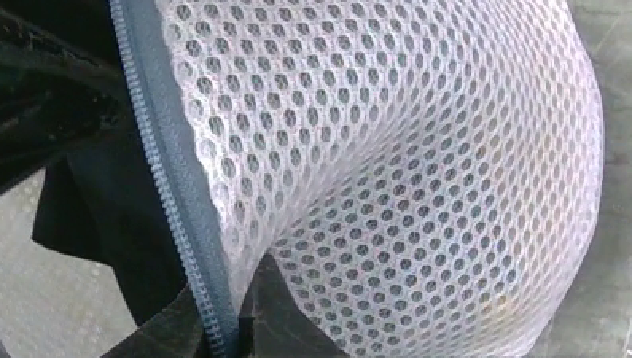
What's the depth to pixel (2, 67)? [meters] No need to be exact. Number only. 0.14
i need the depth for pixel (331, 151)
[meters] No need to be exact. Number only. 0.12
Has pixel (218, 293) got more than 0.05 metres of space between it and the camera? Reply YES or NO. YES
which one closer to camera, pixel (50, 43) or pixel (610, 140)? pixel (50, 43)
